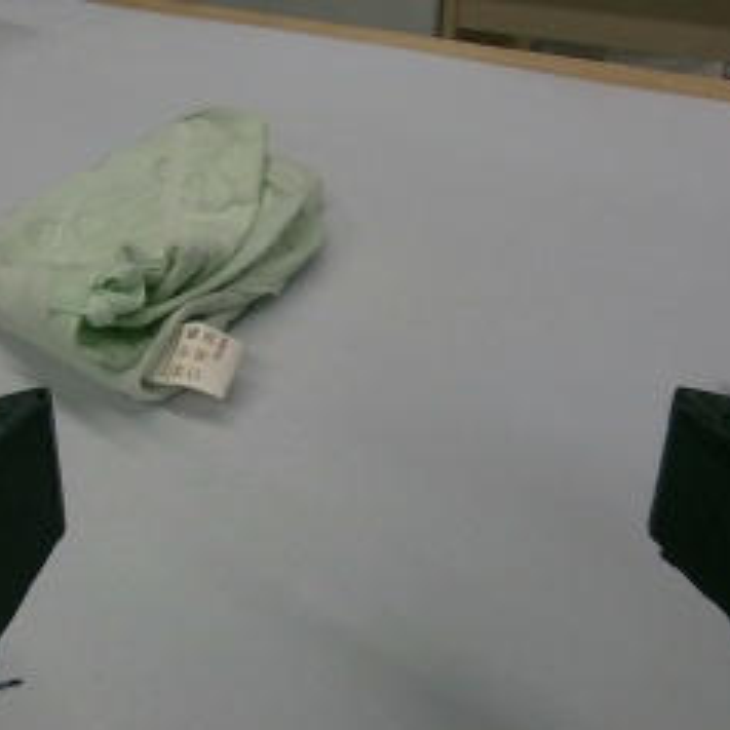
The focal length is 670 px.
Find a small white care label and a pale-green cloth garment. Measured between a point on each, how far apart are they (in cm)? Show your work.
Small white care label: pixel (201, 355), depth ≈ 19.4 cm
Pale-green cloth garment: pixel (143, 281), depth ≈ 20.0 cm
Offset across the image ≈ 2.9 cm
Depth offset = 20.0 − 19.4 = 0.6 cm
Total distance = √(offset across the image² + depth offset²) = √(2.9² + 0.6²) = 3.0 cm
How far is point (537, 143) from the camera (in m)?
0.305
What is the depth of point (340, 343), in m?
0.209
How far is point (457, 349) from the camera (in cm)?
20.4
